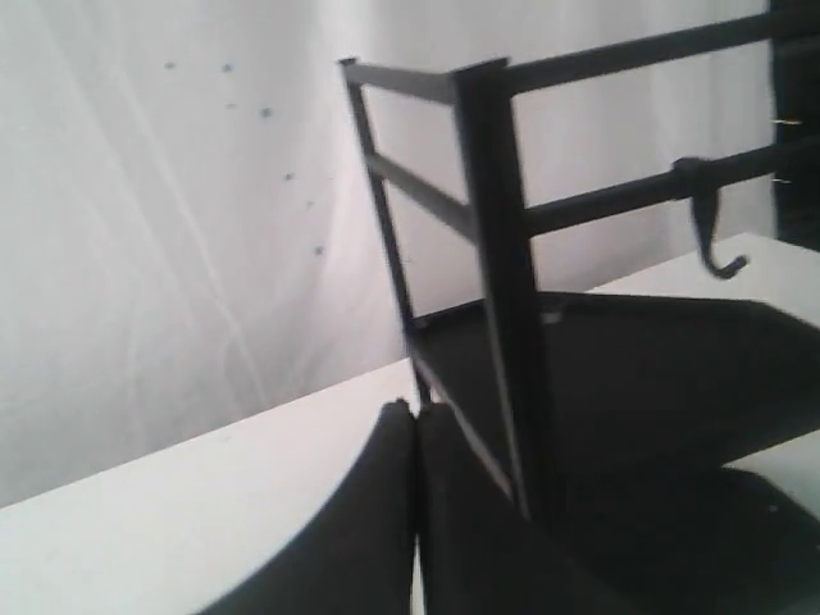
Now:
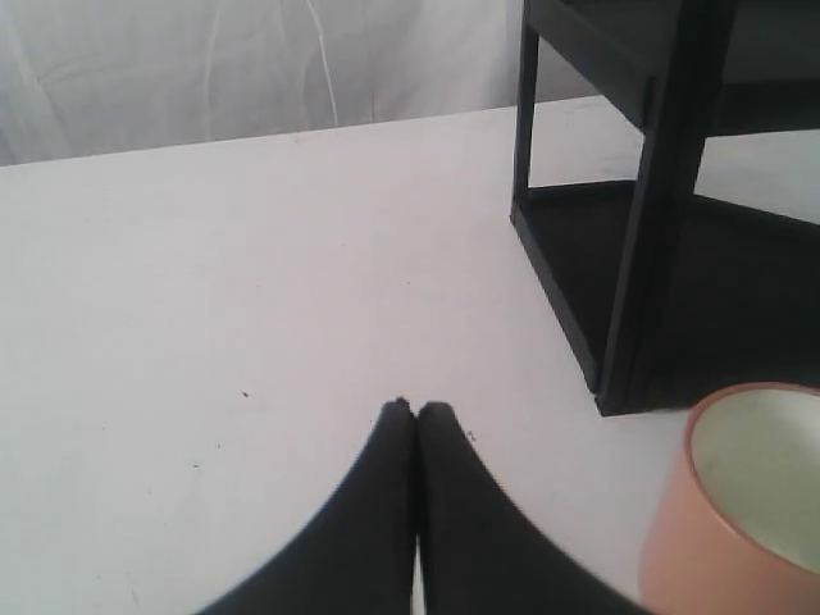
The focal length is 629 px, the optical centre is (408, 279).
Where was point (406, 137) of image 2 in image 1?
[329, 406]
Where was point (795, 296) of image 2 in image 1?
[686, 547]
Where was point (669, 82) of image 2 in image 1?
[519, 498]
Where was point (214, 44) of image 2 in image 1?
[135, 356]
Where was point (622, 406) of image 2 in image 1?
out of view
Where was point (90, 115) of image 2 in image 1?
[19, 447]
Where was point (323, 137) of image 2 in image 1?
[251, 422]
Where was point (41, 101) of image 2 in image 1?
out of view
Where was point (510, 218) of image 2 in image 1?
hidden
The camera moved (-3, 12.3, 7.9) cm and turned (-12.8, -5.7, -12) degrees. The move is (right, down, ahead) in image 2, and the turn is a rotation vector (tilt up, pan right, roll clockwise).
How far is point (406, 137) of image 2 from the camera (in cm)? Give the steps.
Same point in image 1: (329, 406)
Lens distortion: small
With the camera's turn undone = (329, 406) rotated by (12.8, 5.7, 12) degrees = (383, 252)
Shift in y = 252 - 137 = 115 px
Pixels from centre = 252 - 279 = -27 px
Depth = (focal length × move down - pixels from centre × move ahead) / shift = (629 × 12.3 - (-27) × 7.9) / 115 = (7736.7 - (-213.3)) / 115 = 7950 / 115 = 69.1 cm
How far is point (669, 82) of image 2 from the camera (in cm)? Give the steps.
Same point in image 1: (519, 498)
Lens distortion: small
With the camera's turn undone = (519, 498) rotated by (12.8, 5.7, 12) degrees = (544, 377)
Shift in y = 377 - 82 = 295 px
Pixels from centre = 377 - 279 = 98 px
Depth = (focal length × move down - pixels from centre × move ahead) / shift = (629 × 12.3 - 98 × 7.9) / 295 = (7736.7 - 774.2) / 295 = 6962.5 / 295 = 23.6 cm
